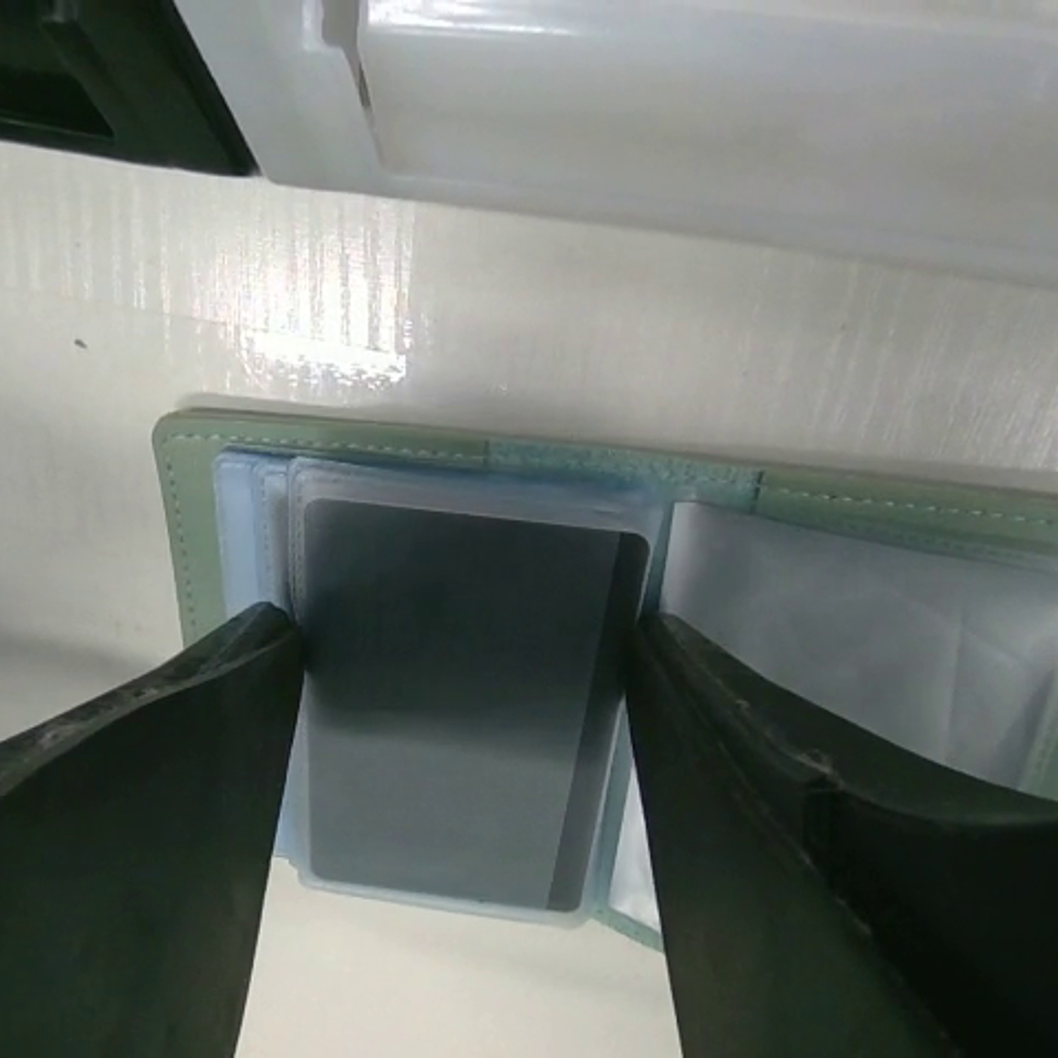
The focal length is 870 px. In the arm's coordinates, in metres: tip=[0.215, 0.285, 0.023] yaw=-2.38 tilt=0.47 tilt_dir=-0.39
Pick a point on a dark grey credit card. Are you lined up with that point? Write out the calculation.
Dark grey credit card: at (461, 684)
Where the gripper would land: (462, 630)
Gap right in the image ≈ 0.001 m
Gap up in the image ≈ -0.008 m
Image right, in the arm's axes = (cos(yaw), sin(yaw)) = (cos(-2.38), sin(-2.38)) = (-0.724, -0.690)
Image up, in the arm's axes = (-sin(yaw), cos(yaw)) = (0.690, -0.724)
Move = gap right × image right + gap up × image up = 0.001 × (-0.724, -0.690) + (-0.008) × (0.690, -0.724) = (-0.006, 0.005) m
Target = tip + move = (0.215, 0.285) + (-0.006, 0.005) = (0.209, 0.290) m
Distance to move = √((-0.006)² + 0.005²) = 0.008 m
Lined up (within 0.02 m)? 0.008 < 0.02, so yes
